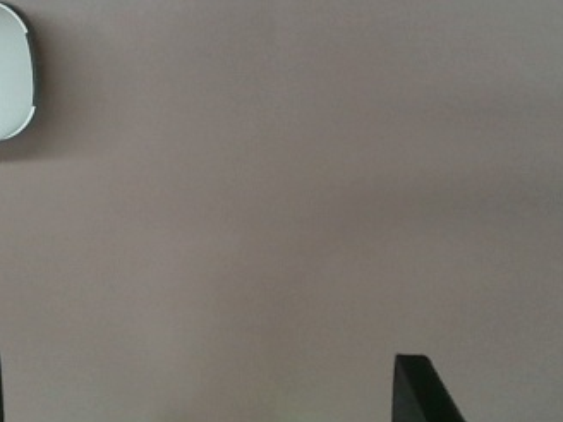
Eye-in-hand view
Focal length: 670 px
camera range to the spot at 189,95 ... 0.636 metres
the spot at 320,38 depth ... 0.623 metres
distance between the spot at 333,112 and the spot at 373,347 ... 0.256 metres
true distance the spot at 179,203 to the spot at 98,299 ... 0.138 metres
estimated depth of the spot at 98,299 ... 0.702 metres
